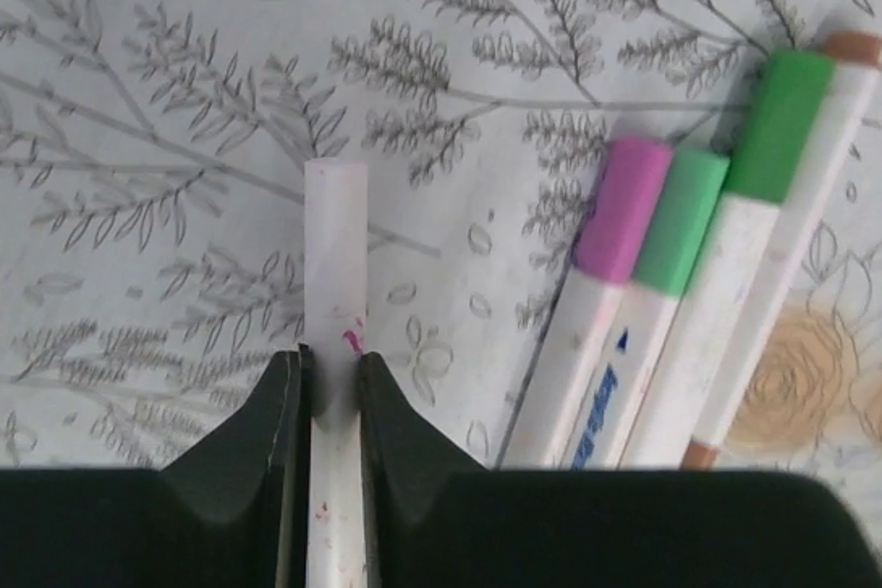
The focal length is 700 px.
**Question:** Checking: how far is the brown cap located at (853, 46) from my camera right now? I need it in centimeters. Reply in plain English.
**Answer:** The z-distance from the camera to the brown cap located at (853, 46) is 13.8 cm.

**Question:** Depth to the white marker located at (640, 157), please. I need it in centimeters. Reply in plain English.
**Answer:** The estimated depth of the white marker located at (640, 157) from the camera is 14.2 cm.

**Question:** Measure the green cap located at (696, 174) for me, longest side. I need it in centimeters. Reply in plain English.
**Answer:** End to end, the green cap located at (696, 174) spans about 3.0 cm.

